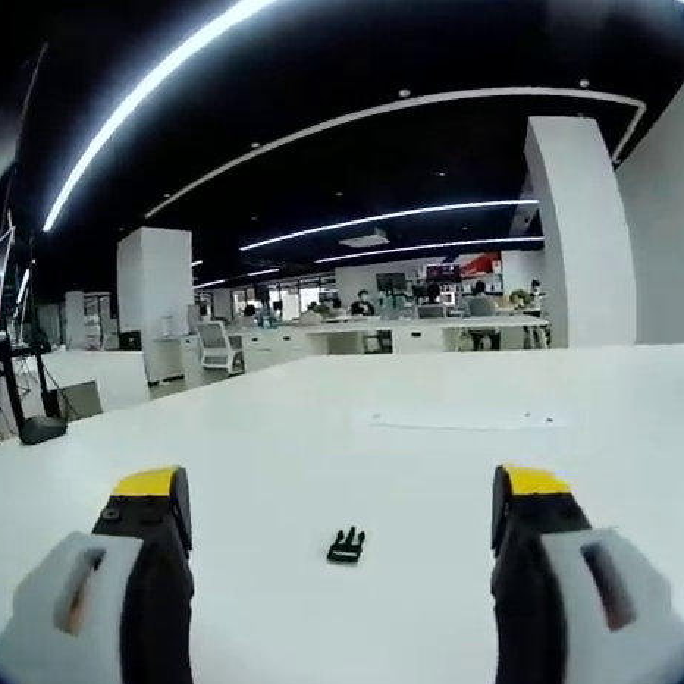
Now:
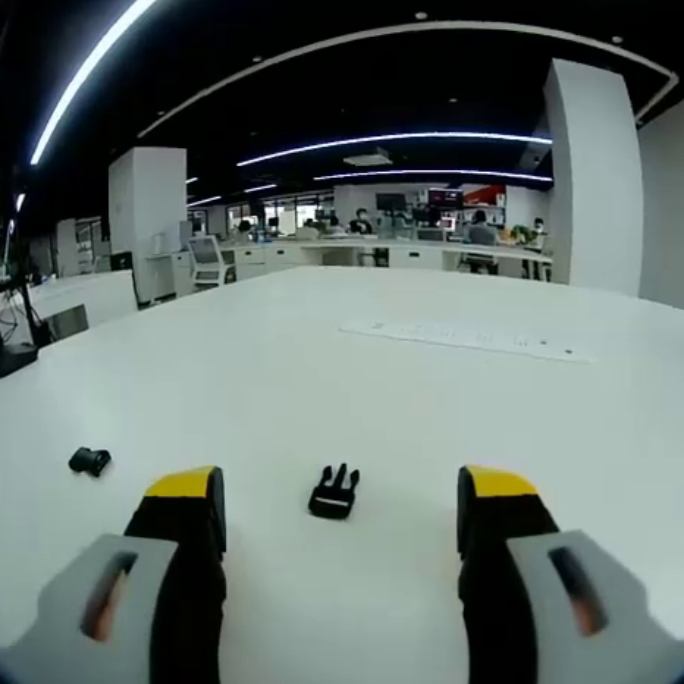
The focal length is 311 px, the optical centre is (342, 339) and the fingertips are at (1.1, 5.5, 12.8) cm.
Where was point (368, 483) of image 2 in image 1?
[372, 541]
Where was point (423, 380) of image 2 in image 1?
[418, 463]
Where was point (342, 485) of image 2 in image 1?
[352, 542]
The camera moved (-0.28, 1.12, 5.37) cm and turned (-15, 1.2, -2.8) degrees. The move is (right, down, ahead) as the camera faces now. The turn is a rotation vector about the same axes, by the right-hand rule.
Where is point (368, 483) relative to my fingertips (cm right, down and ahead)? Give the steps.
Same point in image 1: (372, 541)
Lens distortion: too large to triangulate
Depth by eye ≈ 14.3 cm
Right of the camera ≈ 1.3 cm
Down from the camera ≈ 7.2 cm
Offset = (right, down, depth) - fingertips = (1.3, 7.2, 14.3) - (1.1, 5.5, 12.8) = (0.2, 1.7, 1.5) cm
If I closed now, would that point be between the fingertips? no
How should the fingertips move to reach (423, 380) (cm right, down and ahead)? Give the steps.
Same point in image 1: (418, 463)
Lens distortion: too large to triangulate
Depth by eye ≈ 24.2 cm
Right of the camera ≈ 6.5 cm
Down from the camera ≈ 3.3 cm
Offset = (right, down, depth) - fingertips = (6.5, 3.3, 24.2) - (1.1, 5.5, 12.8) = (5.4, -2.2, 11.4) cm
If I closed now, would that point be between the fingertips? no
